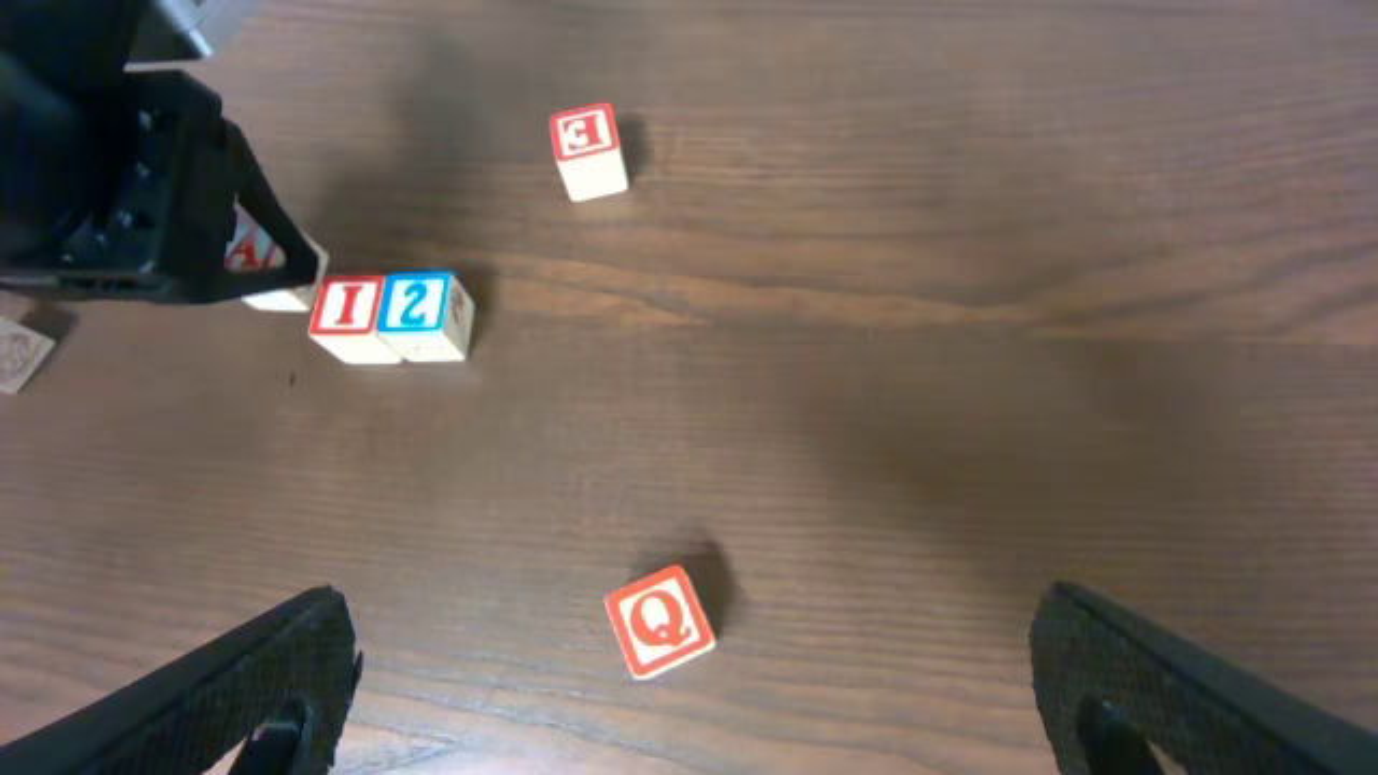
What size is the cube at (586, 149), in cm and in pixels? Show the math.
True size: about 4.1 cm
Endpoints: (578, 108), (597, 196)
Apparent size = sqrt((597 - 578)^2 + (196 - 108)^2) = 90 px
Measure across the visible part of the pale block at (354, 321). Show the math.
True size: about 3.8 cm
Endpoints: (354, 276), (354, 362)
Apparent size = 362 - 276 = 86 px
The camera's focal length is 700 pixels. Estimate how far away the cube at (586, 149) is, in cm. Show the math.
Depth = focal length * true size / apparent size = 700 * 4.1 / 90 = 31.9 cm
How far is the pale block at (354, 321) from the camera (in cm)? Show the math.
Depth = focal length * true size / apparent size = 700 * 3.8 / 86 = 30.9 cm
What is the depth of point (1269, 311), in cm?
29.4
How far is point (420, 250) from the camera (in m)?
0.346
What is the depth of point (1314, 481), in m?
0.267
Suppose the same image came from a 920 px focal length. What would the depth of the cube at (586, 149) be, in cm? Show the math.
Depth = focal length * true size / apparent size = 920 * 4.1 / 90 = 41.9 cm
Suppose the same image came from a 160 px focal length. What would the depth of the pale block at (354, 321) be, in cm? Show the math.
Depth = focal length * true size / apparent size = 160 * 3.8 / 86 = 7.1 cm
